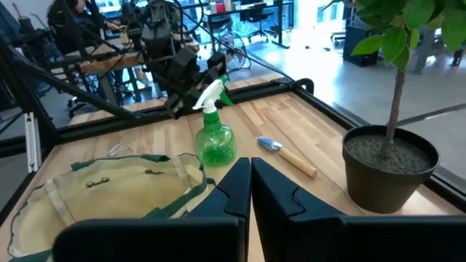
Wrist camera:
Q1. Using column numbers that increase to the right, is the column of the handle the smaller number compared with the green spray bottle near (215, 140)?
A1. no

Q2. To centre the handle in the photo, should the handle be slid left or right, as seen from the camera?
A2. left

